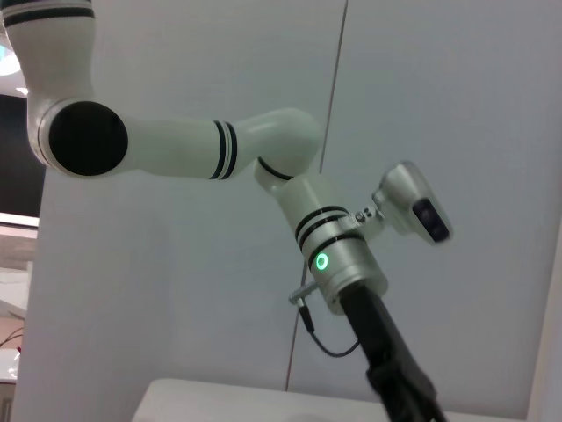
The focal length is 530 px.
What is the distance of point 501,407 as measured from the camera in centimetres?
79.3

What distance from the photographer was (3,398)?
6.101ft

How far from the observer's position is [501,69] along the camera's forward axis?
2.524ft

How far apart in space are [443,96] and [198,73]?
0.346 metres

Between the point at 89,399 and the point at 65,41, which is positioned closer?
the point at 65,41

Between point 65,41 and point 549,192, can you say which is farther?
point 549,192

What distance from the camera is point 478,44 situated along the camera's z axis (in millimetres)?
764

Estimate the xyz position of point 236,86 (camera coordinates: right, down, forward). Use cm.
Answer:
(-6.9, -17.4, 73.5)

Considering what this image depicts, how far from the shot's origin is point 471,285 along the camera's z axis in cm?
78.1

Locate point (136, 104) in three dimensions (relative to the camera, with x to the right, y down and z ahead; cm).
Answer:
(-20.4, -14.7, 72.4)

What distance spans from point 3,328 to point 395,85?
222.9 cm

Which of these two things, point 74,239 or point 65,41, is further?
point 74,239

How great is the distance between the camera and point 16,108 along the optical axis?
164.08 inches

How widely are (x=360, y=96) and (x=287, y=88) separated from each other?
0.341 ft

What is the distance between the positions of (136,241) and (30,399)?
0.856ft

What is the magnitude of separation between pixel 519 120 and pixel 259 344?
49.4 cm

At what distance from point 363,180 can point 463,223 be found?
159mm

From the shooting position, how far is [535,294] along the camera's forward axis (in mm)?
789

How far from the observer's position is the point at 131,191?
2.410ft

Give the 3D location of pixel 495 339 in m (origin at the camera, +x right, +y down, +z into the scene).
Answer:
(0.306, 0.187, 0.788)

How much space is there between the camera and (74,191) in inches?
28.72
